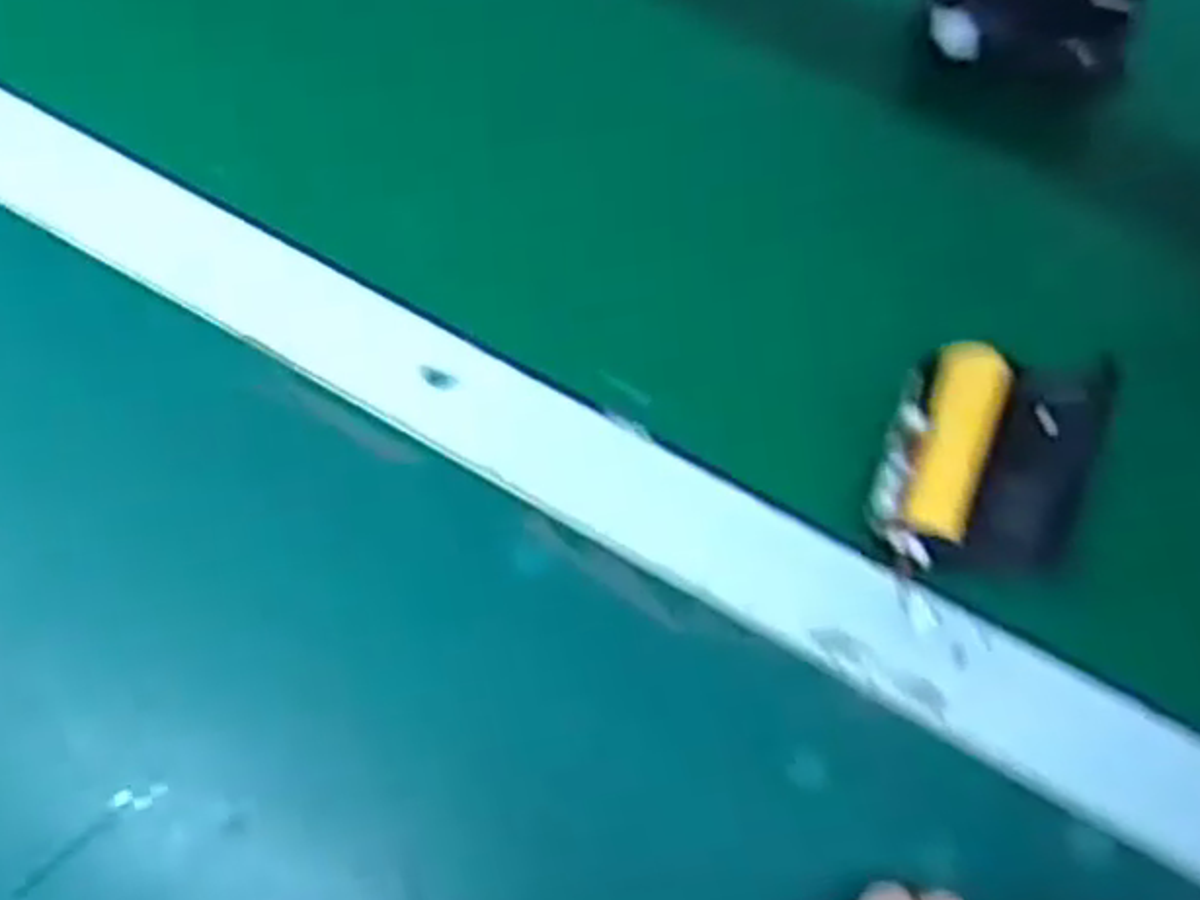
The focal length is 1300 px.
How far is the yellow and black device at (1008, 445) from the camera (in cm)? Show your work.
Edges: (878, 459), (1102, 459)
Real size ~ 7.8 cm
Apparent size = 1102 - 878 = 224 px
Distance = focal length * real size / apparent size = 1300 * 7.8 / 224 = 45.3 cm
